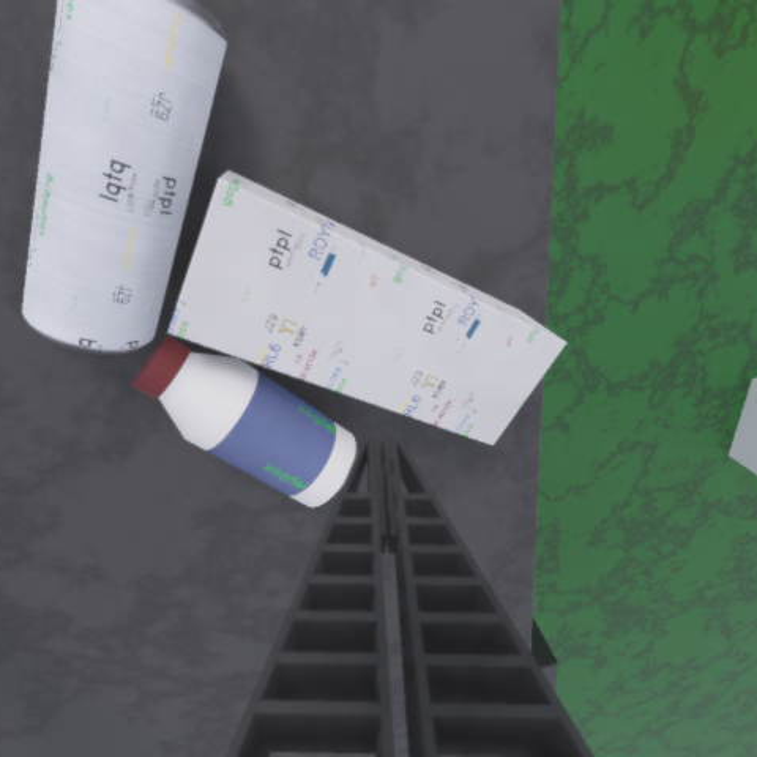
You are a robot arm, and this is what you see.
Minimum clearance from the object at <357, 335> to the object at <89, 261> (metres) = 0.007
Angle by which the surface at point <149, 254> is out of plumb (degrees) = 42
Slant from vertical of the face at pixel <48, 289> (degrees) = 63
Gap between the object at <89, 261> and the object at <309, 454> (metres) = 0.004
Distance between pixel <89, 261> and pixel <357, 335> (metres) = 0.110
